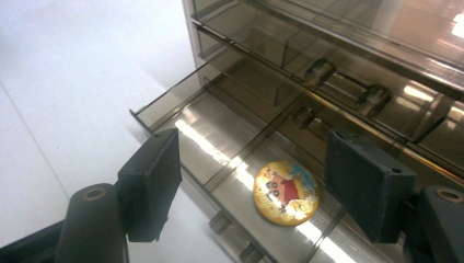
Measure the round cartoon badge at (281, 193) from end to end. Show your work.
Actual size ≈ 4.3 cm
Opposite edges: (253, 193), (319, 193)
Size in pixels = 319 - 253 = 66 px
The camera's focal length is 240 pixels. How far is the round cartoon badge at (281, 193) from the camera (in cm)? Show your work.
Distance from the camera = focal length · actual size / size in pixels = 240 · 4.3 / 66 = 15.6 cm
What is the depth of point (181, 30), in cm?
27.4
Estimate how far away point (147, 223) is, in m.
0.069
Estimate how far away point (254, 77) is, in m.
0.154
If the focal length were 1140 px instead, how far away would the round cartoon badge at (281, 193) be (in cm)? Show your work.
Distance from the camera = focal length · actual size / size in pixels = 1140 · 4.3 / 66 = 74.3 cm
